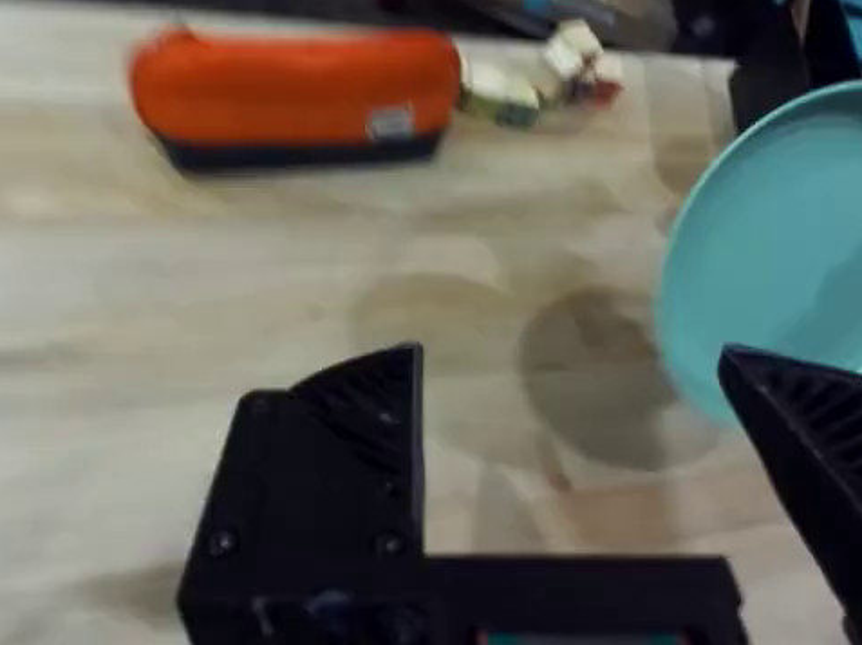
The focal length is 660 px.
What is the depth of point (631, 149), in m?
0.611
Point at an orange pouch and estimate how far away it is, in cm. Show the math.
Location: (295, 94)
Edges: (132, 99), (458, 99)
Apparent size = 458 - 132 = 326 px
Real size ≈ 23.1 cm
Depth = focal length * real size / apparent size = 660 * 23.1 / 326 = 46.8 cm
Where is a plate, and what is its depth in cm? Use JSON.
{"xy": [826, 230], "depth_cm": 33.0}
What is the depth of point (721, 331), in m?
0.335
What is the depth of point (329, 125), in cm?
47.0
